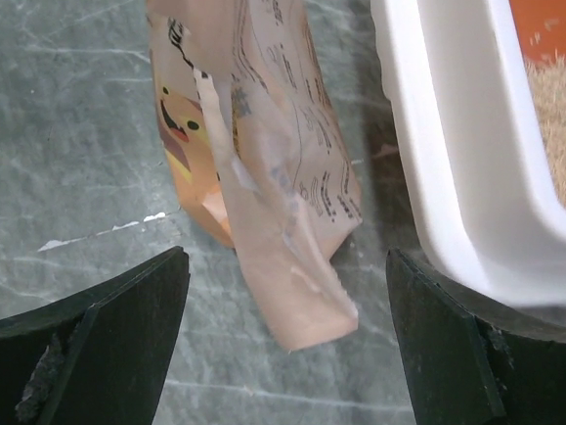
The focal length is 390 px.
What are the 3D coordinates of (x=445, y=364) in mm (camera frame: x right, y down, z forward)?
(38, 35, 87)

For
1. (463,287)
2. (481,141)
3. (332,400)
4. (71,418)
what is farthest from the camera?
(332,400)

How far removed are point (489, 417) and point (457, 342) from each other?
1.6cm

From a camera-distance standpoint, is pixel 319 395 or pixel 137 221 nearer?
pixel 319 395

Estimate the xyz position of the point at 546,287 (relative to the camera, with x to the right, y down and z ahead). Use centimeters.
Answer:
(14.0, 4.0, 19.6)

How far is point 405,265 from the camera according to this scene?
121mm

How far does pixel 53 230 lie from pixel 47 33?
19.4 cm

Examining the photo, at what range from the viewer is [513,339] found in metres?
0.065

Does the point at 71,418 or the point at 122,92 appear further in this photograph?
the point at 122,92

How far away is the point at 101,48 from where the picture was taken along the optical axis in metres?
0.370

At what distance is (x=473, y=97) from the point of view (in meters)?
0.190

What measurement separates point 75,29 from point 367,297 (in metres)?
0.369

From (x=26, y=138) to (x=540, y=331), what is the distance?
0.409 meters

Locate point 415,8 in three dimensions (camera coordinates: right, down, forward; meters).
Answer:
(0.084, -0.129, 0.238)

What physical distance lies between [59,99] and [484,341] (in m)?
0.401

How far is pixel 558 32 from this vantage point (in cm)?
34.2

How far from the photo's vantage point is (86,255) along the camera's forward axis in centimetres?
33.0

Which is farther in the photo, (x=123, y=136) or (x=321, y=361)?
(x=123, y=136)

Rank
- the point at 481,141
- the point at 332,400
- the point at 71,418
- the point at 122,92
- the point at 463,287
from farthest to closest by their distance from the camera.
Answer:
1. the point at 122,92
2. the point at 332,400
3. the point at 481,141
4. the point at 463,287
5. the point at 71,418

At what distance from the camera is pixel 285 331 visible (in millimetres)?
183

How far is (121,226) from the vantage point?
334 mm

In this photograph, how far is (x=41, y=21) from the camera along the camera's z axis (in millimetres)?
379

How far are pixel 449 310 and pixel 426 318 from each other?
0.015m
